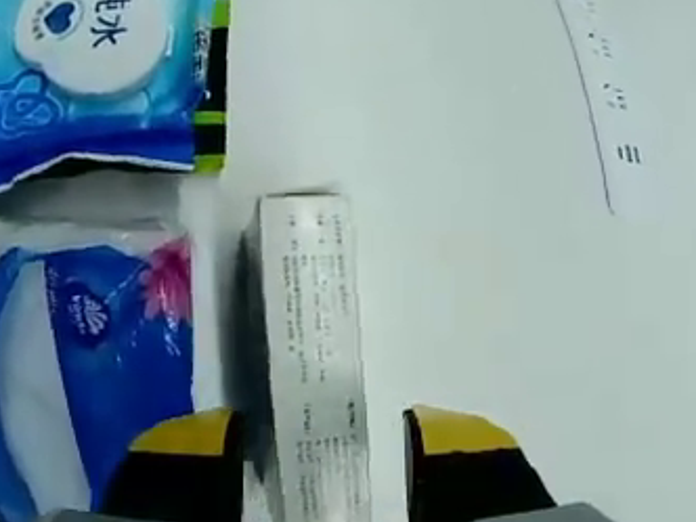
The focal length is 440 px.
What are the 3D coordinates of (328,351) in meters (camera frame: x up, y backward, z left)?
(-0.026, -0.124, 0.005)

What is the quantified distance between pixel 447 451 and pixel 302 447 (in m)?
0.05

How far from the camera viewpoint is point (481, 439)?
9.5 centimetres

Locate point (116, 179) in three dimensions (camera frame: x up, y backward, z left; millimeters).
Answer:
(34, -168, 99)

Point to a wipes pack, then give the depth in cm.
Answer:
(97, 17), 13.8 cm

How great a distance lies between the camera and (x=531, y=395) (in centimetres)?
21.2

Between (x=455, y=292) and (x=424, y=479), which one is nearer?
(x=424, y=479)

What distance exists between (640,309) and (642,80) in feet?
0.58

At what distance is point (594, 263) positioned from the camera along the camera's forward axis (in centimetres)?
23.2

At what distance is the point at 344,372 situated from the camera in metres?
0.12

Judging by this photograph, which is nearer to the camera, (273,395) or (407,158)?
(273,395)

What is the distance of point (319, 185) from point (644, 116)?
25.7 centimetres

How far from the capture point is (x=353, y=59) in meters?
0.20

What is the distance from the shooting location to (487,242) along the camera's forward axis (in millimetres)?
213

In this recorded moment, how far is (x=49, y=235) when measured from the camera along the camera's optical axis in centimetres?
12.0

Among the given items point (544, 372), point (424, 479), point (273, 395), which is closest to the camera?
point (424, 479)

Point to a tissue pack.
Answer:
(72, 353)

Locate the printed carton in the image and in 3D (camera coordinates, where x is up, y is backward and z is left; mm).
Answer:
(315, 374), at (-32, -122, 9)

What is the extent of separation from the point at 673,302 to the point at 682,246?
0.146 feet

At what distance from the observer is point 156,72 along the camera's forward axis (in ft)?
0.47
